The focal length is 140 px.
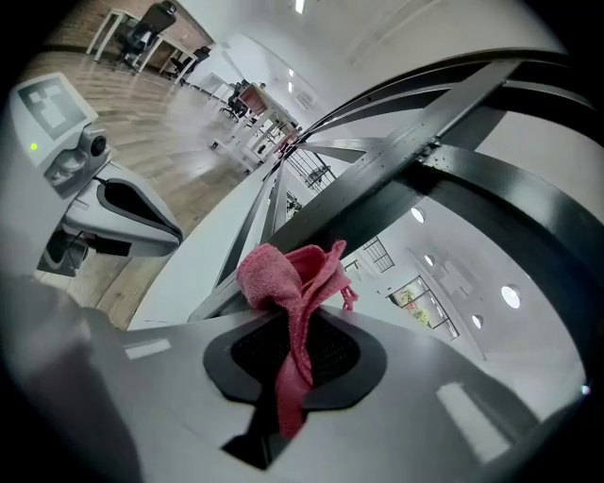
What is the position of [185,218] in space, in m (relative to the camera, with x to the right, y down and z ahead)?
(-0.470, -0.076, 0.486)

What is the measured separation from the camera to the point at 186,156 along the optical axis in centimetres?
71.6

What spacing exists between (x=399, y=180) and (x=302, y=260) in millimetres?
90

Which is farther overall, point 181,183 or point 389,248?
point 389,248

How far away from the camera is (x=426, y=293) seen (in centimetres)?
462.5

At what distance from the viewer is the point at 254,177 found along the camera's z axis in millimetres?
1180

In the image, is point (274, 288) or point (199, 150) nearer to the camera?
point (274, 288)

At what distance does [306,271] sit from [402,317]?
1348mm

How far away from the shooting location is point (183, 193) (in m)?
0.544

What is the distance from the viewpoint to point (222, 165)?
3.314ft

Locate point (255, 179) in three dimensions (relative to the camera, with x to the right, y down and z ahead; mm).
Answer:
(-392, -500, 1159)

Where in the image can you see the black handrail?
(528, 218)

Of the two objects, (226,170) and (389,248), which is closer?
(226,170)

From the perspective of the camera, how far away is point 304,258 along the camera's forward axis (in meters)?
0.103

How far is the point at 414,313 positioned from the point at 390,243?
318.0 centimetres

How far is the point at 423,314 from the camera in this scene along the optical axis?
165.84 inches

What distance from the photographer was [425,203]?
3405mm

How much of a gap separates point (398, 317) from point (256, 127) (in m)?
2.047
